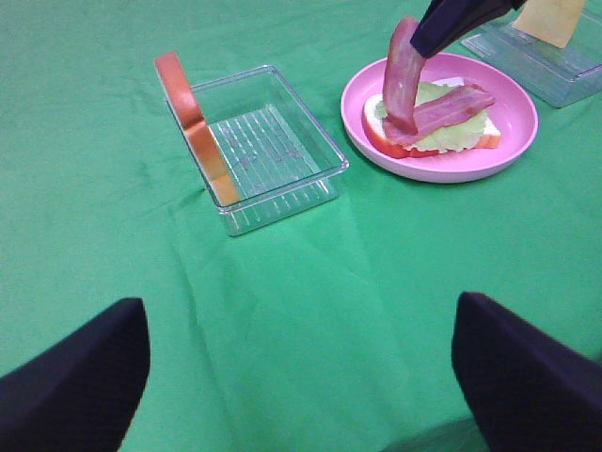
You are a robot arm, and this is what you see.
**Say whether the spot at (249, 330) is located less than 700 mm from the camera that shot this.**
yes

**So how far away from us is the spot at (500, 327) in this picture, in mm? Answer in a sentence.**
Measured from the camera, the spot at (500, 327) is 97 mm away.

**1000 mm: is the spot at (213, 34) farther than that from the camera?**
no

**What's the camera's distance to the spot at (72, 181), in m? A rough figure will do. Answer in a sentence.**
The distance from the camera to the spot at (72, 181) is 0.50 m.

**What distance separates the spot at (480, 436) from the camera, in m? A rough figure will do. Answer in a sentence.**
The spot at (480, 436) has a depth from the camera of 0.33 m.

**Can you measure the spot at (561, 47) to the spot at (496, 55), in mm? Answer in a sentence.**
The spot at (561, 47) and the spot at (496, 55) sit about 102 mm from each other.

